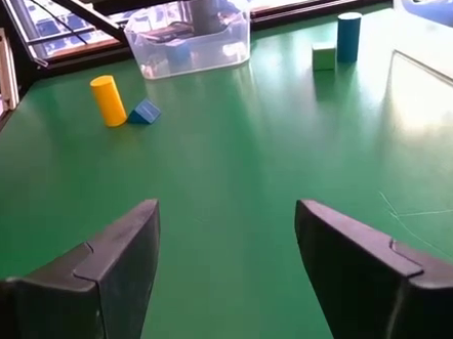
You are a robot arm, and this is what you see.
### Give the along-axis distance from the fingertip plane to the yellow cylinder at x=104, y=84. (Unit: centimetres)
32.5 cm

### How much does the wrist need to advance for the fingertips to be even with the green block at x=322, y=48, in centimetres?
39.7 cm

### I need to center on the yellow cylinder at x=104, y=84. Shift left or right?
left

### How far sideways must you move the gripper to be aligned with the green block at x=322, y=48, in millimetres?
158 mm to the right

